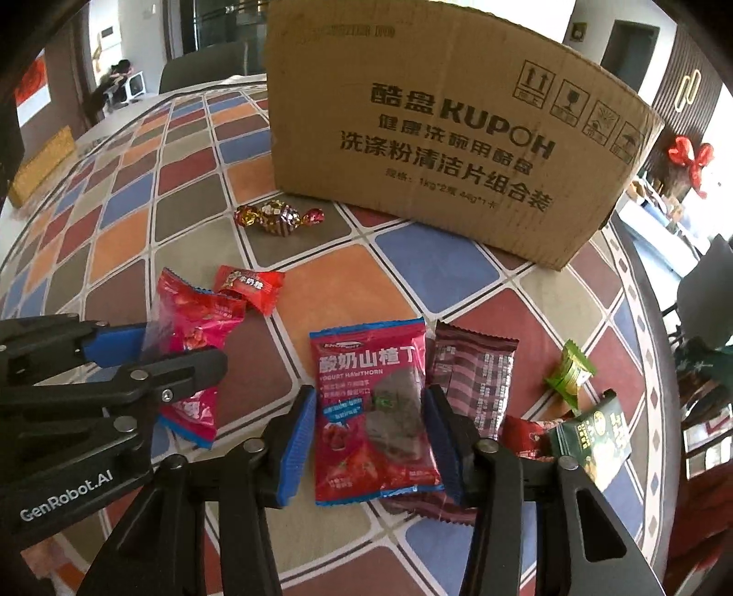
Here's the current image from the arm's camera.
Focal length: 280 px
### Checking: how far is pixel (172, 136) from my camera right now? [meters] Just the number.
0.270

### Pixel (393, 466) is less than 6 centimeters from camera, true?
No.

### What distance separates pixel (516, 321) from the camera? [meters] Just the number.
0.161

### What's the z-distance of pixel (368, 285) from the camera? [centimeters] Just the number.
16.3

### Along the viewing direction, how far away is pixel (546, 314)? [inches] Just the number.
6.6

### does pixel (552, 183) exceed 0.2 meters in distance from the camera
No.

